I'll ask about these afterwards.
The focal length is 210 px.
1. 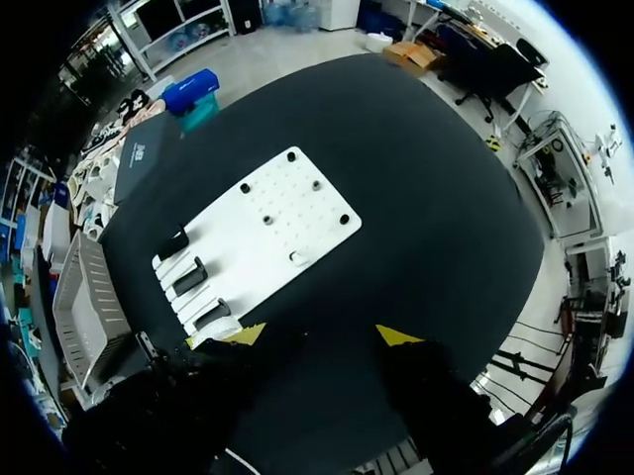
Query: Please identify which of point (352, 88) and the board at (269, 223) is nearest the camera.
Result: The board at (269, 223) is closest.
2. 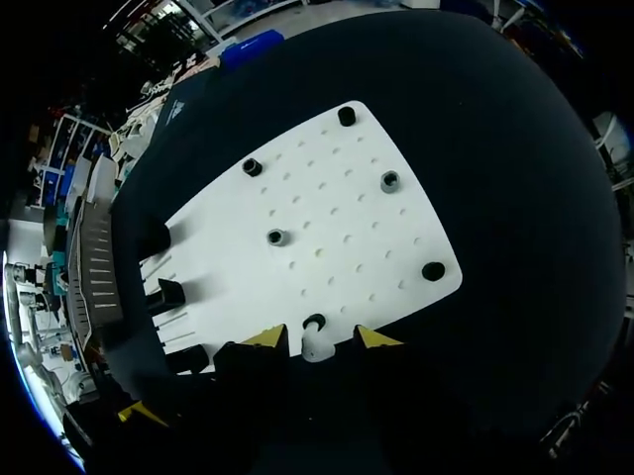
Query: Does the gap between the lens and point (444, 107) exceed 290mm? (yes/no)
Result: no
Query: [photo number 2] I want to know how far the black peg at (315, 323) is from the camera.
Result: Depth: 122mm.
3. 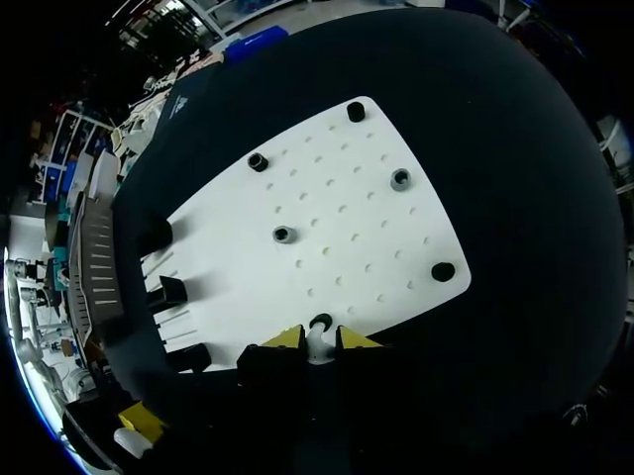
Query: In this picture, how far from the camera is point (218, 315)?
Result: I'd estimate 151mm.
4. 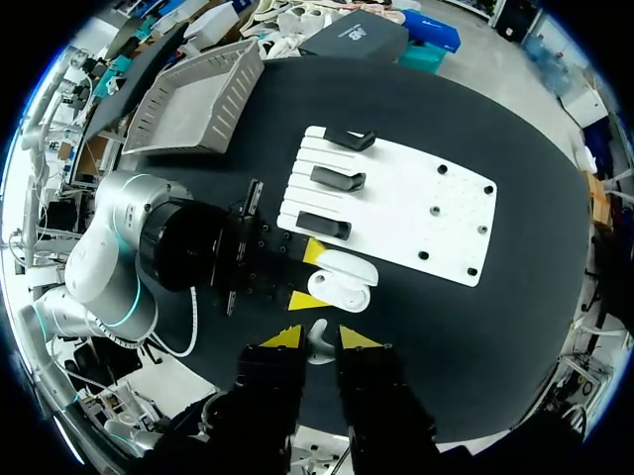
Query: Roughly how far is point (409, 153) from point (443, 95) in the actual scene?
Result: Straight line: 153mm.
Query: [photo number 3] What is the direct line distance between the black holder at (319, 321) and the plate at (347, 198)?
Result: Around 78mm, point to point.
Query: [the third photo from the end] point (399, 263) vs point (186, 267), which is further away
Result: It would be point (186, 267).
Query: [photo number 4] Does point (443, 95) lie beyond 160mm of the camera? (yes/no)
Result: yes
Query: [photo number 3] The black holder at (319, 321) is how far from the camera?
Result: 121mm from the camera.
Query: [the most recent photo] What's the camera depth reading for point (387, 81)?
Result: Depth: 252mm.
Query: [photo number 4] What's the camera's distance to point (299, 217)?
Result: Point (299, 217) sits about 252mm away.
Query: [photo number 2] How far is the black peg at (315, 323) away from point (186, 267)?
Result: approx 131mm
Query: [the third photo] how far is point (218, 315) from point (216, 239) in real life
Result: ~64mm
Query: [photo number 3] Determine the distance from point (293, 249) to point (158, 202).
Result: About 200mm apart.
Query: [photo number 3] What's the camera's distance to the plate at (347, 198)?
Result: Maybe 129mm.
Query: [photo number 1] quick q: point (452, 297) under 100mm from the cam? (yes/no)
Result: no
